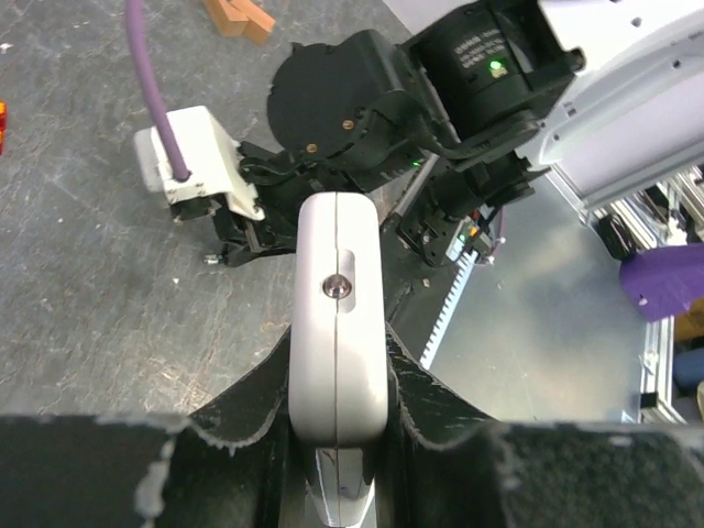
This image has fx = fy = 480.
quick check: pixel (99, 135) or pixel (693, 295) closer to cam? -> Pixel (99, 135)
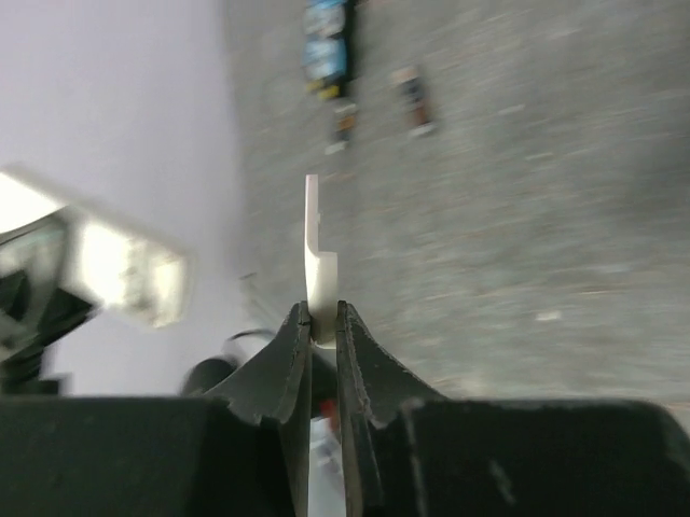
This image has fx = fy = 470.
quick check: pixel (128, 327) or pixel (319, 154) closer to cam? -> Pixel (319, 154)
